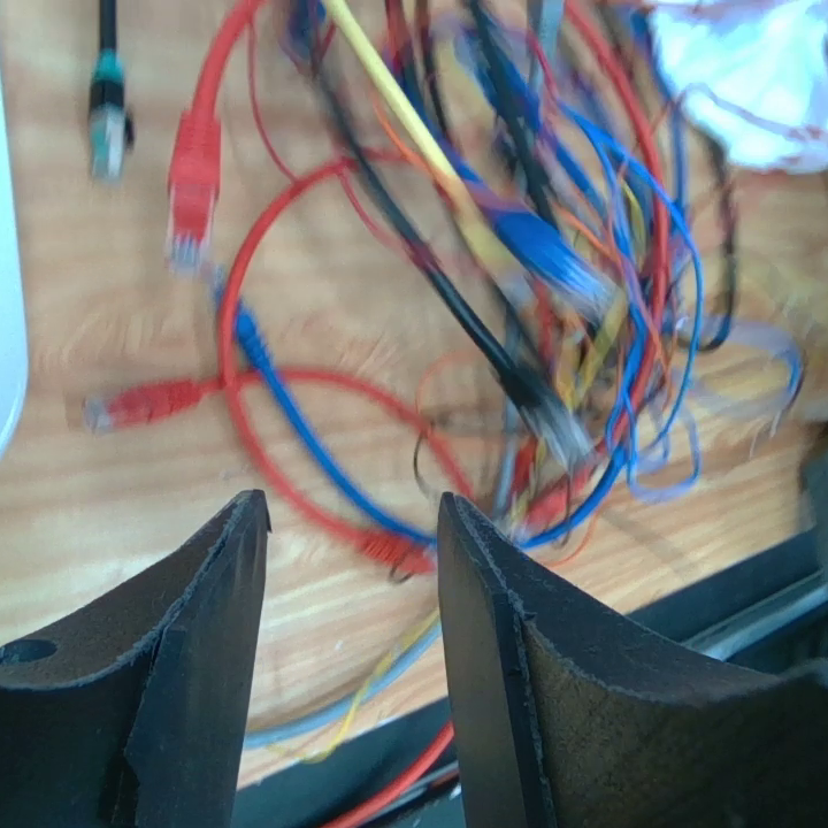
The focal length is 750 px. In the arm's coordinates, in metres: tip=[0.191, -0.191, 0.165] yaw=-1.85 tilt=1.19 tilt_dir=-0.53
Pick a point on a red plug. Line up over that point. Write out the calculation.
Red plug: pixel (193, 179)
Where the gripper would land: (142, 554)
Offset right in the picture ≈ 0.007 m
Offset up in the picture ≈ 0.150 m
Picture right, in the arm's axes = (cos(yaw), sin(yaw)) = (cos(-1.85), sin(-1.85)) = (-0.276, -0.961)
Picture up, in the arm's axes = (-sin(yaw), cos(yaw)) = (0.961, -0.276)
Move = offset right · picture right + offset up · picture up = 0.007 · (-0.276, -0.961) + 0.150 · (0.961, -0.276) = (0.142, -0.048) m
Goal = tip + move = (0.191, -0.191) + (0.142, -0.048) = (0.333, -0.239) m
Length of the move = √(0.142² + (-0.048)²) = 0.150 m
Lined up to begin with (within 0.02 m)? 0.150 ≥ 0.02, so no
